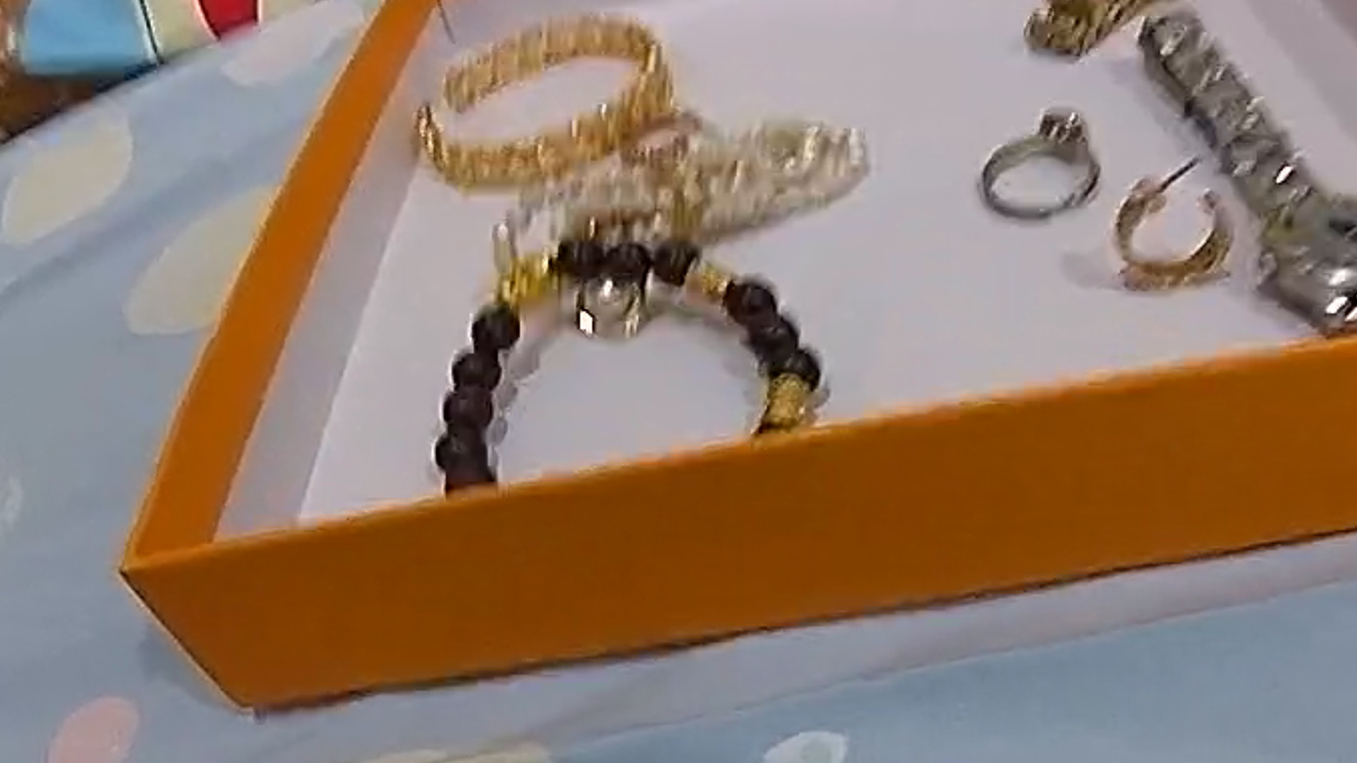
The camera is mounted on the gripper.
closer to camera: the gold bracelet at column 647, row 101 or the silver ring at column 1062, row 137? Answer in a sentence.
Of the two, the gold bracelet at column 647, row 101 and the silver ring at column 1062, row 137, the one nearest the camera is the silver ring.

